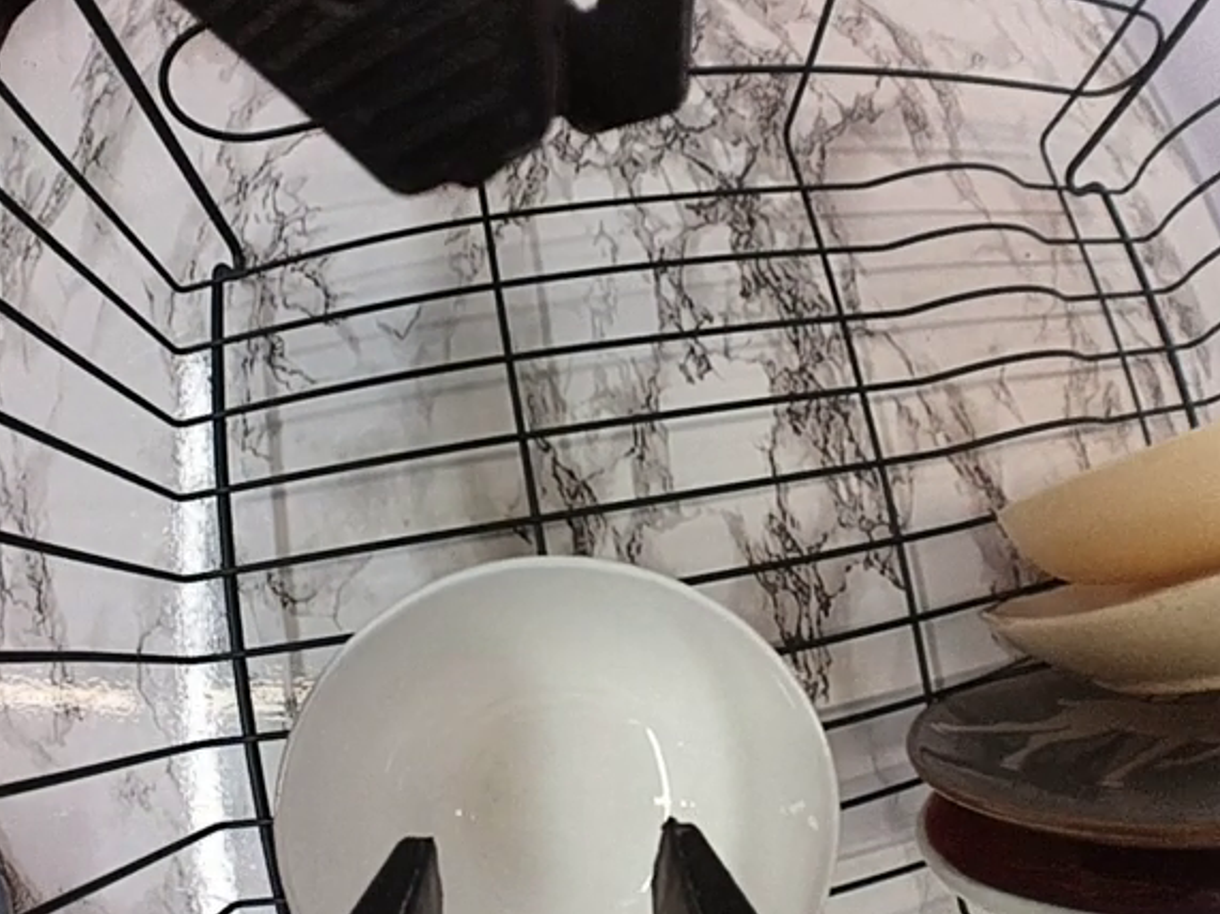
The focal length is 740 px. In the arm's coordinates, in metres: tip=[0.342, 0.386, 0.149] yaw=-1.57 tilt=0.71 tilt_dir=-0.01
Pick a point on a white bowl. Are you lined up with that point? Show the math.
White bowl: pixel (539, 707)
Going straight down, the gripper lands at: (536, 777)
Offset right in the image ≈ 0.001 m
Offset up in the image ≈ 0.018 m
Image right, in the arm's axes = (cos(yaw), sin(yaw)) = (cos(-1.57), sin(-1.57)) = (0.001, -1.000)
Image up, in the arm's axes = (-sin(yaw), cos(yaw)) = (1.000, 0.001)
Move = offset right × image right + offset up × image up = 0.001 × (0.001, -1.000) + 0.018 × (1.000, 0.001) = (0.018, -0.001) m
New position = tip + move = (0.342, 0.386) + (0.018, -0.001) = (0.360, 0.385) m
Length of the move = √(0.018² + (-0.001)²) = 0.018 m
Lined up (within 0.02 m)? 0.018 < 0.02, so yes
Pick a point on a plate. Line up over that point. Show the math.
Plate: pixel (1043, 750)
Going straight down, the gripper lands at: (536, 777)
Offset right in the image ≈ 0.109 m
Offset up in the image ≈ 0.003 m
Image right, in the arm's axes = (cos(yaw), sin(yaw)) = (cos(-1.57), sin(-1.57)) = (0.001, -1.000)
Image up, in the arm's axes = (-sin(yaw), cos(yaw)) = (1.000, 0.001)
Move = offset right × image right + offset up × image up = 0.109 × (0.001, -1.000) + 0.003 × (1.000, 0.001) = (0.003, -0.109) m
New position = tip + move = (0.342, 0.386) + (0.003, -0.109) = (0.345, 0.277) m
Length of the move = √(0.003² + (-0.109)²) = 0.109 m
Lined up to begin with (within 0.02 m)? 0.109 ≥ 0.02, so no
